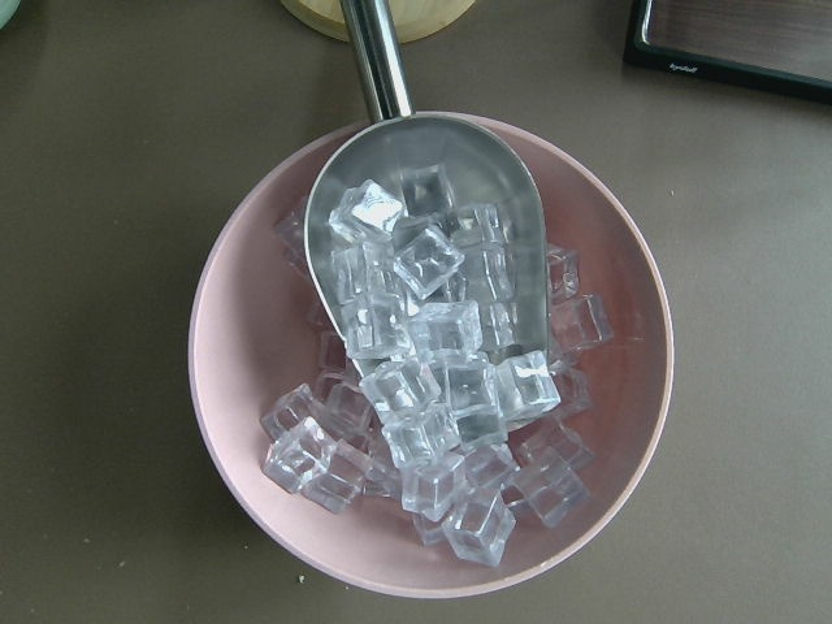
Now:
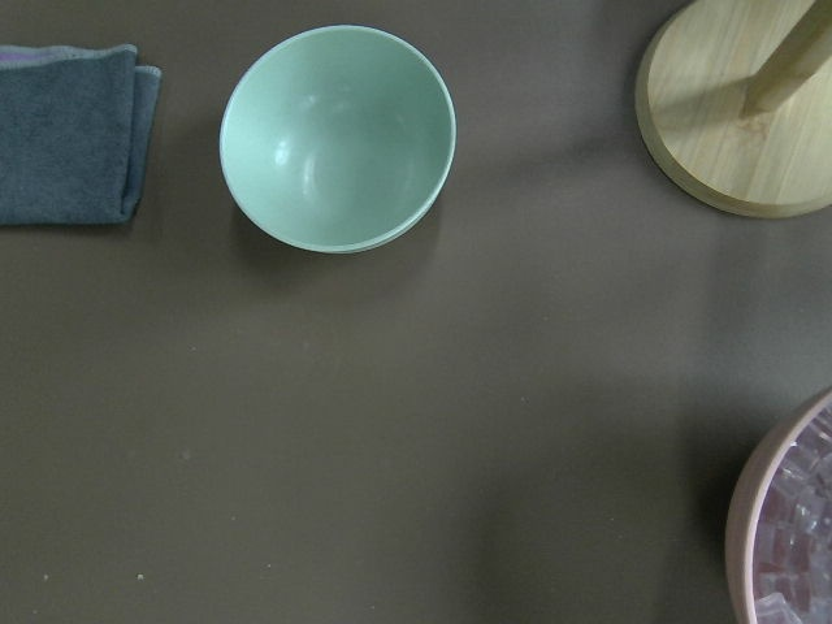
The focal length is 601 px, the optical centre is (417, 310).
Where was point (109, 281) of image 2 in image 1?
out of view
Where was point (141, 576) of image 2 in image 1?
out of view
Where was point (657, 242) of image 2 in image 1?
[263, 66]
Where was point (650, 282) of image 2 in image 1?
[253, 106]
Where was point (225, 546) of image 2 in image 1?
out of view
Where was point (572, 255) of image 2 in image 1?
[178, 78]
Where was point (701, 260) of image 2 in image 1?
[304, 85]
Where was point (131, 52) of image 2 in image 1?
out of view
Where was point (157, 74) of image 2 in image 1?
out of view
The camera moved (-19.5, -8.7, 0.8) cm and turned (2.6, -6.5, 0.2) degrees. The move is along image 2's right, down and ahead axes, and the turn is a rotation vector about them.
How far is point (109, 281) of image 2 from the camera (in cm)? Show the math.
In image 1: out of view, so can't triangulate
Depth ≈ 39.7 cm
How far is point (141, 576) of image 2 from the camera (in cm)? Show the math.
In image 1: out of view, so can't triangulate
Depth ≈ 36.5 cm
